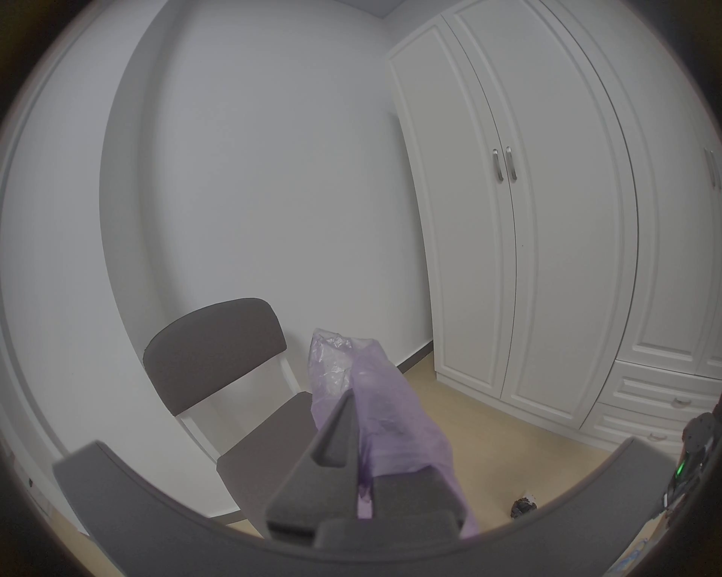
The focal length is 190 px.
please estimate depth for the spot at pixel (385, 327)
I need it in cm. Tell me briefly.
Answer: From where the picture was taken, the spot at pixel (385, 327) is about 106.4 centimetres away.
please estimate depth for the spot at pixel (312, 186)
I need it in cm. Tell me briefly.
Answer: From where the picture was taken, the spot at pixel (312, 186) is about 75.7 centimetres away.
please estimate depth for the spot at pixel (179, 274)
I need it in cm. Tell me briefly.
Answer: From where the picture was taken, the spot at pixel (179, 274) is about 52.2 centimetres away.
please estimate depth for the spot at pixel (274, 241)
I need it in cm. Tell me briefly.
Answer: From where the picture was taken, the spot at pixel (274, 241) is about 70.3 centimetres away.
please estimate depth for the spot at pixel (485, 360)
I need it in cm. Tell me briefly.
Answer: From where the picture was taken, the spot at pixel (485, 360) is about 75.0 centimetres away.
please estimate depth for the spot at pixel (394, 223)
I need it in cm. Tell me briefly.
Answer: From where the picture was taken, the spot at pixel (394, 223) is about 102.6 centimetres away.
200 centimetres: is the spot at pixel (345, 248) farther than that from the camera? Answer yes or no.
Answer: no
